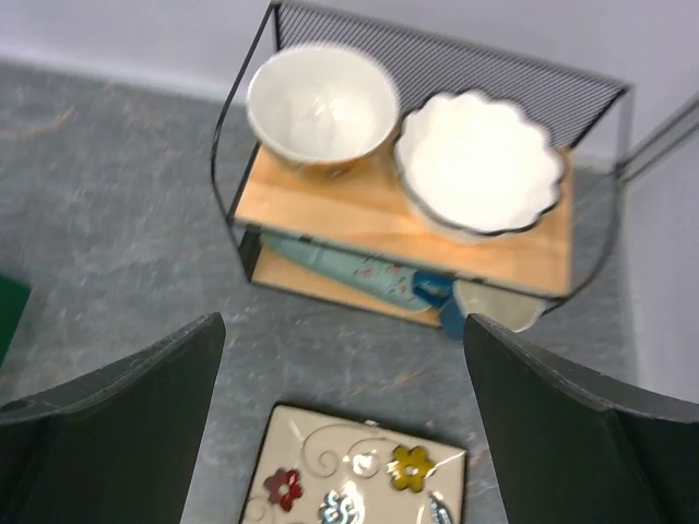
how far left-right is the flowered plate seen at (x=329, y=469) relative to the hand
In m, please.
Left 0.016 m

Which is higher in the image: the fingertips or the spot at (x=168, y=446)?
The fingertips

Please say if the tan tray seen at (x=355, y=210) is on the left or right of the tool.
Right

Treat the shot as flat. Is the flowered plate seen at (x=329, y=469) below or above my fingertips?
Below

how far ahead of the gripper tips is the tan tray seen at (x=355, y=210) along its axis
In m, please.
Approx. 0.191 m

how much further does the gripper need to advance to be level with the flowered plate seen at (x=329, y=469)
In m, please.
Approx. 0.040 m

